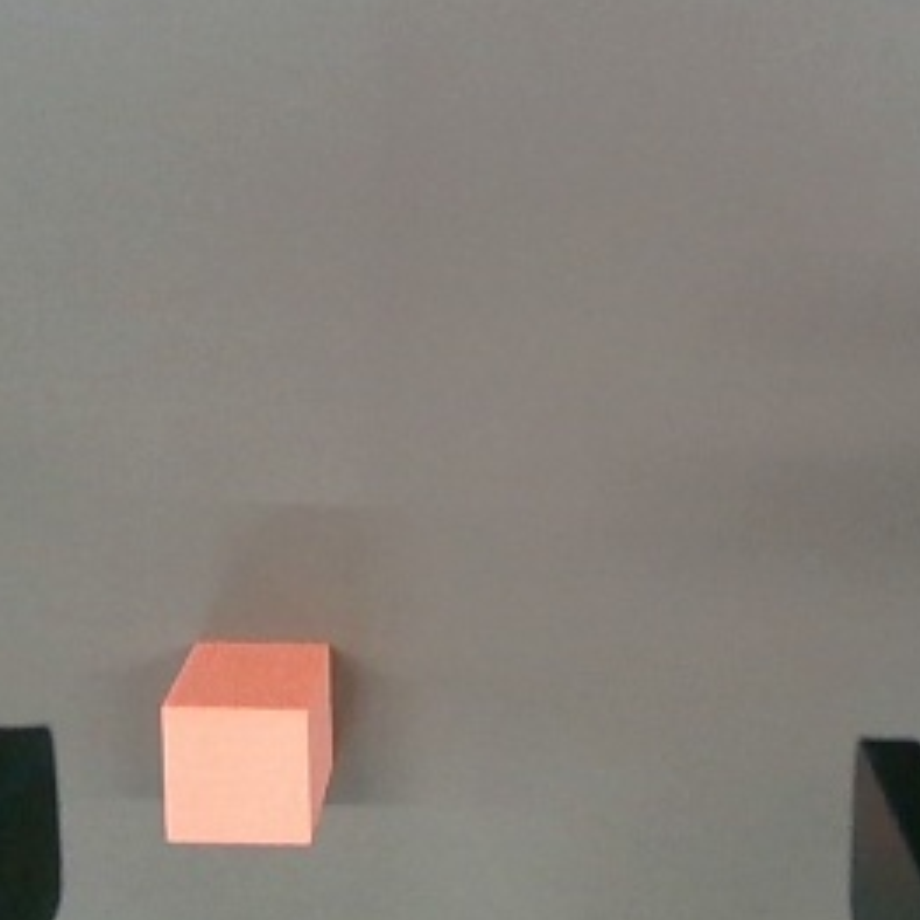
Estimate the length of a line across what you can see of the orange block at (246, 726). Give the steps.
Real size ~ 8.1 cm
Endpoints: (246, 645), (246, 841)
Size in the image = 841 - 645 = 196 px
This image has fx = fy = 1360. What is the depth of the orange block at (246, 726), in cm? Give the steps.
Depth = focal length * real size / size in the image = 1360 * 8.1 / 196 = 56.2 cm
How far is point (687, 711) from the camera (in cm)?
61.6
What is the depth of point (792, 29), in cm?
55.2
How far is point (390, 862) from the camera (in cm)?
63.2
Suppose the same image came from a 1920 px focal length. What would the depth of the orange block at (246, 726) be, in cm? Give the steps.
Depth = focal length * real size / size in the image = 1920 * 8.1 / 196 = 79.3 cm
